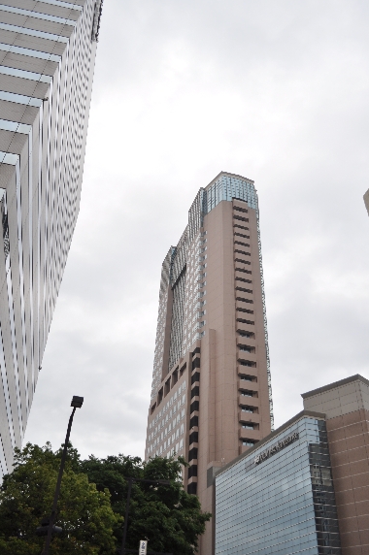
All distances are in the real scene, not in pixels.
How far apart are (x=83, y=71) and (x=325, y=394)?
2259 inches

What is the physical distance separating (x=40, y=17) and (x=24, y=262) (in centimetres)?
2753

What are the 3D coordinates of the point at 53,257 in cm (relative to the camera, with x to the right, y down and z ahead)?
(-1982, -304, 7173)

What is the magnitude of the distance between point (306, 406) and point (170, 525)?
36212mm

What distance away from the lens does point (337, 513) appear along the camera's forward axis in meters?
56.5

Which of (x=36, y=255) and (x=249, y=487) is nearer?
(x=36, y=255)

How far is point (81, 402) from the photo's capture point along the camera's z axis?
2159cm

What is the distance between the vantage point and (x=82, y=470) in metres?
38.7

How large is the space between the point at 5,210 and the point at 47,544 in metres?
24.5

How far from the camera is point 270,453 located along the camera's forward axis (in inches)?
2735

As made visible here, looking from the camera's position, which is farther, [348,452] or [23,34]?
[348,452]

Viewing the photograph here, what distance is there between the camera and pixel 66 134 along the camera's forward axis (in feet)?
198

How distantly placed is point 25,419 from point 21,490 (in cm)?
5564

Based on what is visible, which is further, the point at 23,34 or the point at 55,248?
the point at 55,248

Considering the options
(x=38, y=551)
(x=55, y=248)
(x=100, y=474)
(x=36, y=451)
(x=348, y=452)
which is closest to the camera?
(x=38, y=551)

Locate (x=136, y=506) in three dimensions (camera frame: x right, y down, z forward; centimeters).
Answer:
(-357, 1702, 3552)

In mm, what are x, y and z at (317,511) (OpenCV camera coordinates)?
(15563, 27533, 56517)

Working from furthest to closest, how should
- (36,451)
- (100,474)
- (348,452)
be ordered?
1. (348,452)
2. (100,474)
3. (36,451)

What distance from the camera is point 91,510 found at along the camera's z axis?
27240mm

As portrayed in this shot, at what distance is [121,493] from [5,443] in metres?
29.4

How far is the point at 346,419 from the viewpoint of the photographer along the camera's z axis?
59782 millimetres

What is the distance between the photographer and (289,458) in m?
64.5

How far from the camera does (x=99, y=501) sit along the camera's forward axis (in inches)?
1142
